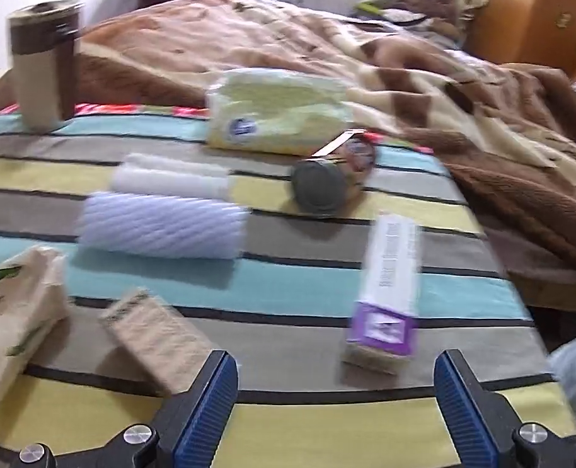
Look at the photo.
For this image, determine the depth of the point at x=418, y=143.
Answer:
~0.569 m
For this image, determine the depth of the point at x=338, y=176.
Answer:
~0.283 m
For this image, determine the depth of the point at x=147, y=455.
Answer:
~0.071 m
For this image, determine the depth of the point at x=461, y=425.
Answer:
~0.083 m
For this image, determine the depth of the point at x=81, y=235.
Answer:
~0.229 m
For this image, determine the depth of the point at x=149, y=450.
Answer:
~0.072 m
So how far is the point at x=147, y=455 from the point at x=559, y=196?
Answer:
~0.637 m
